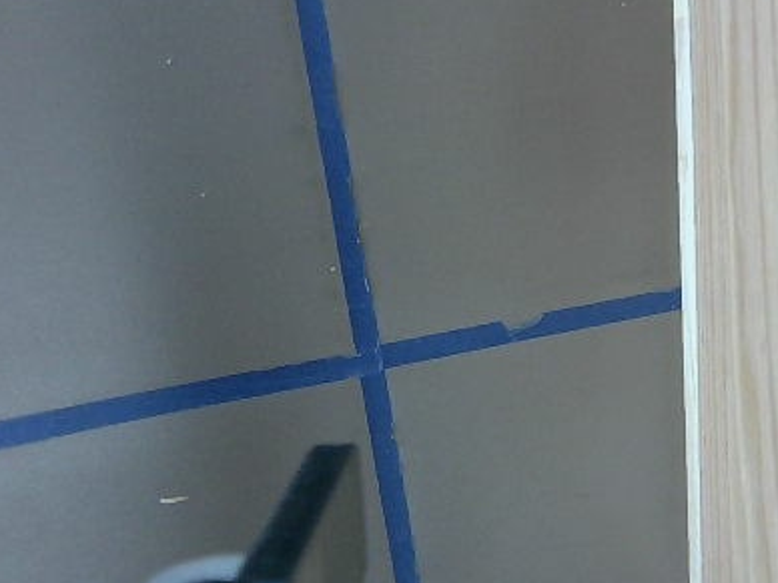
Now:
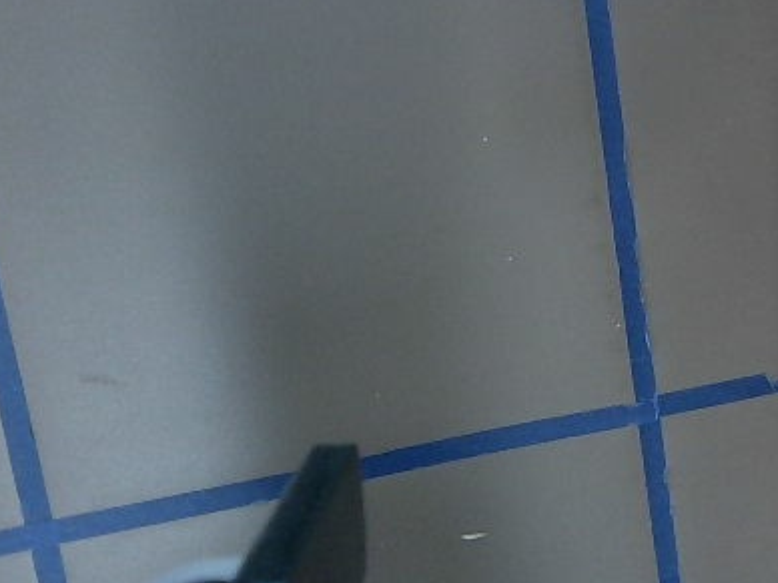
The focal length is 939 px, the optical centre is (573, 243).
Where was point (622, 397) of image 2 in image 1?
[340, 347]
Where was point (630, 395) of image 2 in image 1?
[349, 345]
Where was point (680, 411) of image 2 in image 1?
[406, 363]
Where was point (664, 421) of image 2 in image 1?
[389, 373]
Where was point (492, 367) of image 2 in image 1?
[188, 314]
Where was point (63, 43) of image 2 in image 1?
out of view
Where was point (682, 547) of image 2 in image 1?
[415, 509]
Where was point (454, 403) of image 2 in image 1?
[145, 354]
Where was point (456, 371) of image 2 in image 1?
[146, 319]
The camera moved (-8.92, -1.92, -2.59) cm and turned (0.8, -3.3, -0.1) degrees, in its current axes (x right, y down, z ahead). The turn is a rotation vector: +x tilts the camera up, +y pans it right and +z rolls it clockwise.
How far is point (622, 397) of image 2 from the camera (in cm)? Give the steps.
In image 1: (340, 347)
Lens distortion: small
Without the rotation = (340, 347) rotated by (-0.8, 3.3, 0.1) degrees = (396, 359)
Parallax in x = 396 - 622 = -226 px
Pixels from centre = 396 - 573 = -177 px
Depth = (focal length * move right - pixels from centre * move ahead) / parallax = (939 * (-8.92) - (-177) * (-2.59)) / (-226) = (-8375.88 - 458.43) / (-226) = -8834.31 / (-226) = 39.1 cm
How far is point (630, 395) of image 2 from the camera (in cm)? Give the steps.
In image 1: (349, 345)
Lens distortion: small
Without the rotation = (349, 345) rotated by (-0.8, 3.3, 0.1) degrees = (405, 357)
Parallax in x = 405 - 630 = -225 px
Pixels from centre = 405 - 573 = -168 px
Depth = (focal length * move right - pixels from centre * move ahead) / parallax = (939 * (-8.92) - (-168) * (-2.59)) / (-225) = (-8375.88 - 435.12) / (-225) = -8811 / (-225) = 39.2 cm
